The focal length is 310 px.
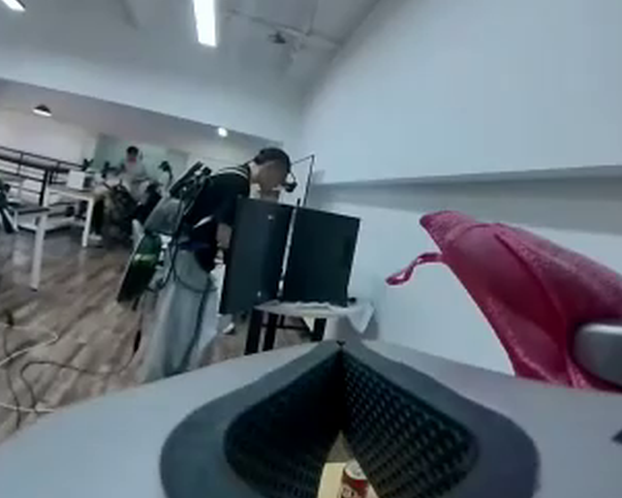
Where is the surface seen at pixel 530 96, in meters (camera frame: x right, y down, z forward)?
(0.737, -0.490, 0.816)

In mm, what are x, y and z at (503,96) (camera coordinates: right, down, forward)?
(712, -546, 934)

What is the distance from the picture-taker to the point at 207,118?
4182mm

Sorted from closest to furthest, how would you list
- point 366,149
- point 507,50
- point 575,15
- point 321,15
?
1. point 575,15
2. point 507,50
3. point 366,149
4. point 321,15

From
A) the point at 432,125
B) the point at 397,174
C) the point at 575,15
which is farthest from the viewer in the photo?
the point at 397,174

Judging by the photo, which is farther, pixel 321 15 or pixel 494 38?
pixel 321 15

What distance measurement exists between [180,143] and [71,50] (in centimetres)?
227.1

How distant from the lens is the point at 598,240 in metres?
0.705

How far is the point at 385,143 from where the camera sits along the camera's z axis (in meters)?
1.794

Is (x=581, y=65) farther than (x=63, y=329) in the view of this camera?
No

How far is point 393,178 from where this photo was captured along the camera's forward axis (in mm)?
1672

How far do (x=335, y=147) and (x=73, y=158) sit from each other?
4.771 metres

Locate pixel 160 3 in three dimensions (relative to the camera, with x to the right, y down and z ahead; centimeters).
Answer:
(-195.9, -293.9, 294.0)

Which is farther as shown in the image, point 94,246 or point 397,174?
point 94,246

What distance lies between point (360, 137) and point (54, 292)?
303.9 centimetres

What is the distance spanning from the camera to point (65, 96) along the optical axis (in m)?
3.627

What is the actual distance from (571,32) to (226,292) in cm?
151.5

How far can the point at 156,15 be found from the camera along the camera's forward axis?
3.230m

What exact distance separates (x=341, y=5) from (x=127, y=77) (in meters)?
3.267

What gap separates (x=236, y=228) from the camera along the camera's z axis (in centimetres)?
117.0

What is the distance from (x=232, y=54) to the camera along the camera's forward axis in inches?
155.15

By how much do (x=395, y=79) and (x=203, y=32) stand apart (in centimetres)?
233.1

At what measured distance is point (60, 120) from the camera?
443.0 cm
